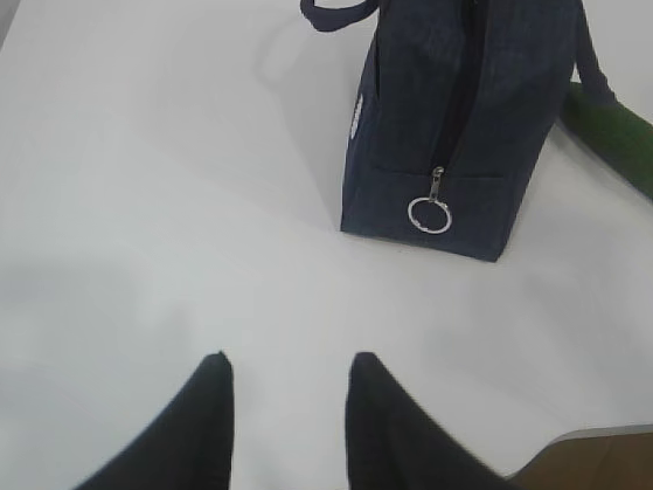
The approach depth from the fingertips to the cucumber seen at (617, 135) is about 240 mm.
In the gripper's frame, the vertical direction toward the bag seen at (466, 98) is up.
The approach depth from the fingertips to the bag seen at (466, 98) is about 145 mm.
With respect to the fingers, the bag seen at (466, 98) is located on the right.
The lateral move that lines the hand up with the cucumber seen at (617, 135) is 193 mm to the right.
